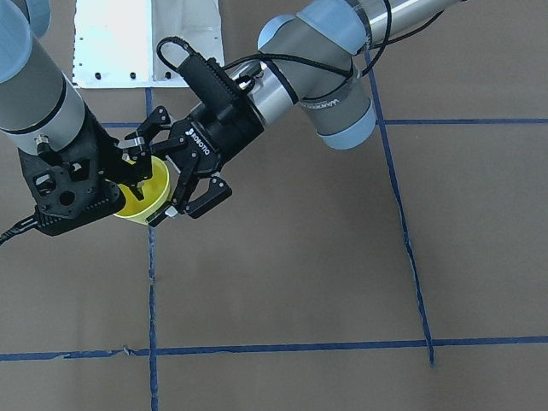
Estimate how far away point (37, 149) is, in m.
0.530
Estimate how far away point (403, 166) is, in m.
0.985
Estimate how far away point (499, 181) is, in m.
0.978
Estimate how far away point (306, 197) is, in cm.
95.5
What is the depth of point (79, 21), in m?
1.050
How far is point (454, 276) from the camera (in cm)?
91.0
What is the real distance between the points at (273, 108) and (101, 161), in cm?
21.7
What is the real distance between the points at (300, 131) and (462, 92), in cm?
31.7
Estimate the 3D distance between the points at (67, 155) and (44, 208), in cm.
5.3
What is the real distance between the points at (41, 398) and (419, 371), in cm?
53.3
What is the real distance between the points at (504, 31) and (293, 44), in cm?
71.0
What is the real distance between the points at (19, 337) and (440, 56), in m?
0.893
